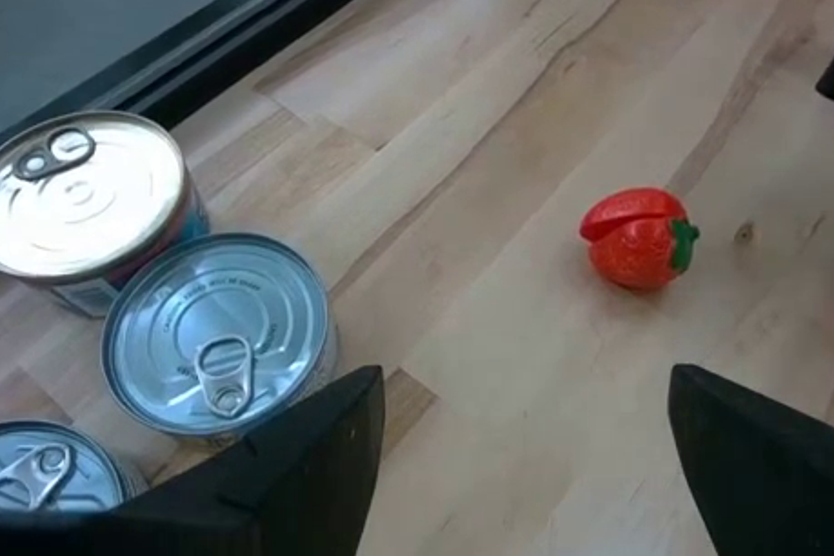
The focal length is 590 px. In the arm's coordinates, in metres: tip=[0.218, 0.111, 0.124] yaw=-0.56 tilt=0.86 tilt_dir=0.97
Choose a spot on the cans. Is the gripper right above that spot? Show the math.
Cans: at (218, 344)
Going straight down, the gripper lands at: (491, 505)
Gap right in the image ~ -0.105 m
Gap up in the image ~ 0.053 m
Image right, in the arm's axes = (cos(yaw), sin(yaw)) = (cos(-0.56), sin(-0.56)) = (0.847, -0.531)
Image up, in the arm's axes = (-sin(yaw), cos(yaw)) = (0.531, 0.847)
Move = gap right * image right + gap up * image up = -0.105 * (0.847, -0.531) + 0.053 * (0.531, 0.847) = (-0.061, 0.101) m
Goal = tip + move = (0.218, 0.111) + (-0.061, 0.101) = (0.157, 0.212) m
Length of the move = sqrt((-0.061)**2 + 0.101**2) = 0.118 m
Lined up (within 0.02 m)? 0.118 >= 0.02, so no
